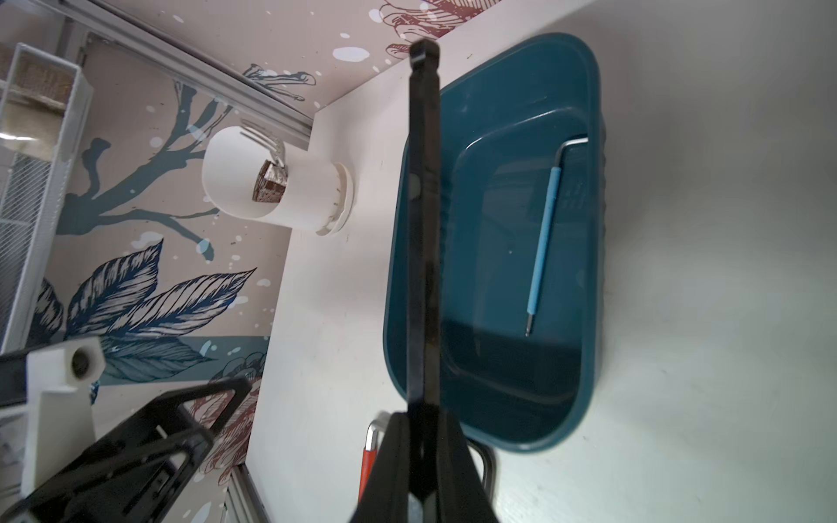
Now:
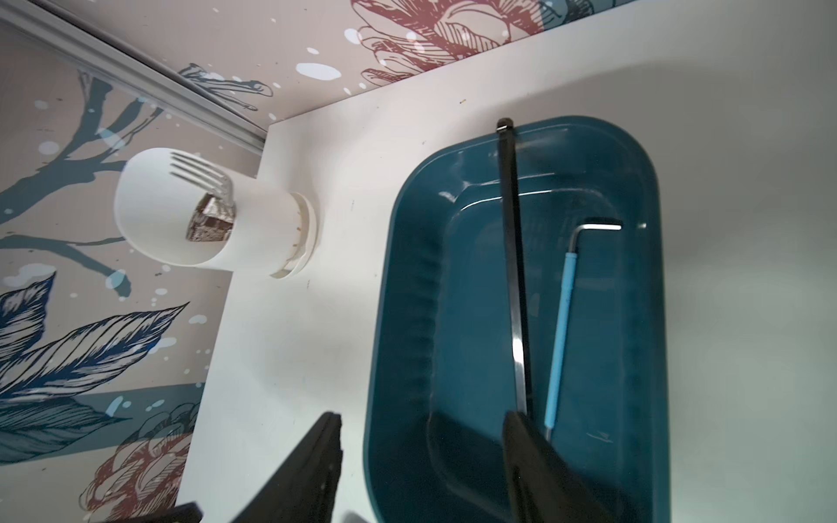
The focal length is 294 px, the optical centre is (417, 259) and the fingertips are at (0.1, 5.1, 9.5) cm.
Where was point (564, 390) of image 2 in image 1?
[544, 283]
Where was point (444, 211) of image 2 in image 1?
[452, 149]
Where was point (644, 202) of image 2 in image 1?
[588, 91]
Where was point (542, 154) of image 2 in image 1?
[525, 79]
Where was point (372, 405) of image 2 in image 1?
[389, 302]
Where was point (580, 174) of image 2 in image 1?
[559, 93]
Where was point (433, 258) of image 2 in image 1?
[444, 193]
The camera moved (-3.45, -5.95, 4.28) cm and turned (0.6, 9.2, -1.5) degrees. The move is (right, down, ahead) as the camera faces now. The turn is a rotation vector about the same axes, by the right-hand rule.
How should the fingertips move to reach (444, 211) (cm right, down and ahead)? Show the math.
Match in image 1: (452, 149)
Lens distortion: small, but non-square pixels can throw off triangulation
Estimated depth ~ 25.0 cm
Right of the camera ~ 2.3 cm
Down from the camera ~ -3.9 cm
Offset = (right, down, depth) - fingertips = (2.3, -3.9, 25.0) - (0.1, 5.1, 9.5) = (2.2, -9.0, 15.5) cm
If I closed now, would that point be between the fingertips? no
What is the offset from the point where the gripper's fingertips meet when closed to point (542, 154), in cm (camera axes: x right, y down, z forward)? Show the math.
Match in image 1: (525, 79)
Lens distortion: small
Without the rotation = (525, 79) rotated by (-0.6, -9.2, 1.5) degrees = (478, 93)
Parallax in x = 478 - 542 = -64 px
Pixels from centre = 478 - 417 = 61 px
Depth = (focal length * move right - pixels from centre * move ahead) / parallax = (294 * (-3.45) - 61 * 4.28) / (-64) = (-1014.3 - 261.08) / (-64) = -1275.38 / (-64) = 19.9 cm
Right of the camera ~ 8.4 cm
Down from the camera ~ -6.6 cm
Offset = (right, down, depth) - fingertips = (8.4, -6.6, 19.9) - (0.1, 5.1, 9.5) = (8.3, -11.7, 10.4) cm
If I closed now, would that point be between the fingertips? no
